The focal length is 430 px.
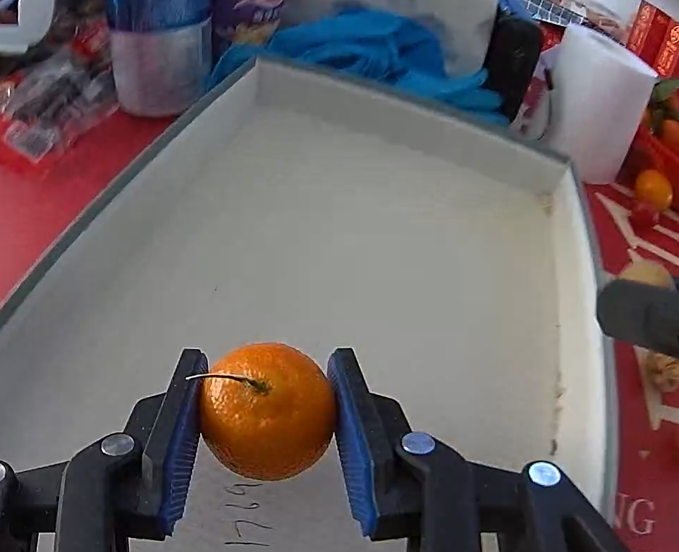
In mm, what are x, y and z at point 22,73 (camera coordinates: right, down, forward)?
(-210, -138, 211)

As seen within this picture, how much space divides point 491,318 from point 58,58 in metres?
0.304

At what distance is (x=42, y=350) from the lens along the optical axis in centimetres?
13.4

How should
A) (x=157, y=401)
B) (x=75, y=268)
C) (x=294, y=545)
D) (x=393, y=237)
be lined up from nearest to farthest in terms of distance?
1. (x=157, y=401)
2. (x=294, y=545)
3. (x=75, y=268)
4. (x=393, y=237)

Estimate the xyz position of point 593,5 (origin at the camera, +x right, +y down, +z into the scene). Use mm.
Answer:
(1059, -1015, 1243)

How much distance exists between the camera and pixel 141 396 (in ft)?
0.441

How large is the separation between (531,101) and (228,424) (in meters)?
0.312

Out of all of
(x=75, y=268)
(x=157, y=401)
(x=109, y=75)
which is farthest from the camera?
(x=109, y=75)

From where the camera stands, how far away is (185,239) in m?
0.181

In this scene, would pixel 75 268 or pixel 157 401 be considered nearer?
pixel 157 401

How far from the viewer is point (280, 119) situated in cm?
25.2

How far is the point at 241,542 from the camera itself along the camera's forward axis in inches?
4.42

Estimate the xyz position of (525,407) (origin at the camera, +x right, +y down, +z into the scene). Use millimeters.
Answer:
(78, 54, 162)

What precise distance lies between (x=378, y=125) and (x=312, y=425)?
0.205m

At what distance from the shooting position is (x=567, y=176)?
0.228 meters

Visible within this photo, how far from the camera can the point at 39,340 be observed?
135 mm

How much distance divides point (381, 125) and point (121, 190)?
0.159 m

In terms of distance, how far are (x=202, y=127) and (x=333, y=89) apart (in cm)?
8.6

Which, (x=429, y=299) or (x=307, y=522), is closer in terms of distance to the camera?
(x=307, y=522)

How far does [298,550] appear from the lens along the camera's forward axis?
115mm

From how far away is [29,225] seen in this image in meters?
0.174

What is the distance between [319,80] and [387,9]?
0.276ft

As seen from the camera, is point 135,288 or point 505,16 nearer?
point 135,288
